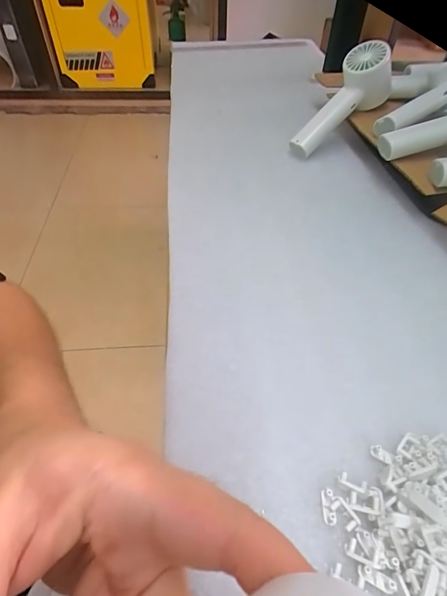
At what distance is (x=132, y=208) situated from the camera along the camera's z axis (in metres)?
1.71

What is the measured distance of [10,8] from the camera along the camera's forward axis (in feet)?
4.81

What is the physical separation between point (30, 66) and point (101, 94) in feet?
1.10

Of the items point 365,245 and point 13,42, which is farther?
point 13,42

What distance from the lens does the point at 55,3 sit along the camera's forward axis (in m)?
1.42

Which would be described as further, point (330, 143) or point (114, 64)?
point (114, 64)

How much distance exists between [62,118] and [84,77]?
25.5cm

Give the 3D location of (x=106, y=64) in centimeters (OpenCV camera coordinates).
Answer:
(-57.1, -113.9, 170.8)

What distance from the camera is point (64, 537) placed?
0.10 meters

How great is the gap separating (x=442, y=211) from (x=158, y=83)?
6.466 ft

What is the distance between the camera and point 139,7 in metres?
1.39

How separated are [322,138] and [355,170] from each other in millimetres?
74

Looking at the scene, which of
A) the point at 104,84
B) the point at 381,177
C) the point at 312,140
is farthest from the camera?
the point at 104,84

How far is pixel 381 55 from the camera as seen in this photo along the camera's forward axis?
46.3 cm

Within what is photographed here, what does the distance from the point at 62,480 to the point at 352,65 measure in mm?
572

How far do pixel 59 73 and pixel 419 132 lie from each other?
6.280 ft

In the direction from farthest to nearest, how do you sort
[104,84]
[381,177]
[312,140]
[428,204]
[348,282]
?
[104,84], [348,282], [312,140], [381,177], [428,204]

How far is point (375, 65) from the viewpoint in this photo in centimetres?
46.2

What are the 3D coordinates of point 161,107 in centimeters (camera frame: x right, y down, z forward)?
(-34.9, -108.1, 198.5)

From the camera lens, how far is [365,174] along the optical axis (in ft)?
1.44

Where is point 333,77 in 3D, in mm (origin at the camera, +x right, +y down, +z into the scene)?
(178, -357, 568)

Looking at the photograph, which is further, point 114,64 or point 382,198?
point 114,64

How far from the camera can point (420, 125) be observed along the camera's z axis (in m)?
0.40
